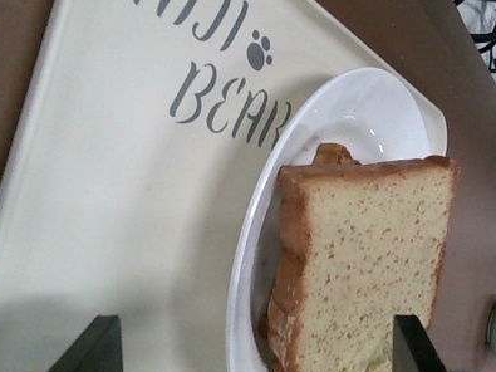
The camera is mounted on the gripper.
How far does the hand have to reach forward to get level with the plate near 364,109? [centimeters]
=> 14.2 cm.
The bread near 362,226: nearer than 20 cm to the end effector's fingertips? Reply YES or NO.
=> YES.
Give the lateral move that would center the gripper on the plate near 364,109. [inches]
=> Right 2.2 in.
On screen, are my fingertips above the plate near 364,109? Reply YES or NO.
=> NO.
